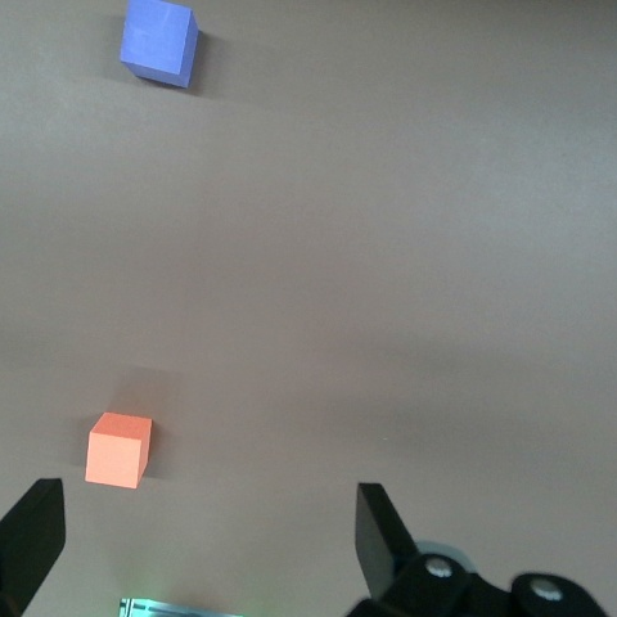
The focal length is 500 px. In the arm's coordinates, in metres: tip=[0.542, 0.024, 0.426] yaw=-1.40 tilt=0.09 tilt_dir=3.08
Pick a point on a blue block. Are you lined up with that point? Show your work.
Blue block: at (160, 39)
Spot straight below the gripper: (241, 288)
Offset right in the picture ~ -0.072 m
Offset up in the picture ~ 0.253 m
Picture right, in the arm's axes = (cos(yaw), sin(yaw)) = (cos(-1.40), sin(-1.40)) = (0.170, -0.985)
Picture up, in the arm's axes = (-sin(yaw), cos(yaw)) = (0.985, 0.170)
Move = offset right * picture right + offset up * picture up = -0.072 * (0.170, -0.985) + 0.253 * (0.985, 0.170) = (0.237, 0.114) m
Target = tip + move = (0.542, 0.024) + (0.237, 0.114) = (0.779, 0.138) m
Distance to move = sqrt(0.237**2 + 0.114**2) = 0.263 m
Lined up (within 0.02 m)? 0.263 >= 0.02, so no
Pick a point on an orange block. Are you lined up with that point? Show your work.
Orange block: at (120, 437)
Spot straight below the gripper: (241, 288)
Offset right in the picture ~ -0.140 m
Offset up in the picture ~ -0.160 m
Picture right, in the arm's axes = (cos(yaw), sin(yaw)) = (cos(-1.40), sin(-1.40)) = (0.170, -0.985)
Picture up, in the arm's axes = (-sin(yaw), cos(yaw)) = (0.985, 0.170)
Move = offset right * picture right + offset up * picture up = -0.140 * (0.170, -0.985) + (-0.160) * (0.985, 0.170) = (-0.181, 0.111) m
Target = tip + move = (0.542, 0.024) + (-0.181, 0.111) = (0.361, 0.135) m
Distance to move = sqrt((-0.181)**2 + 0.111**2) = 0.212 m
Lined up (within 0.02 m)? 0.212 >= 0.02, so no
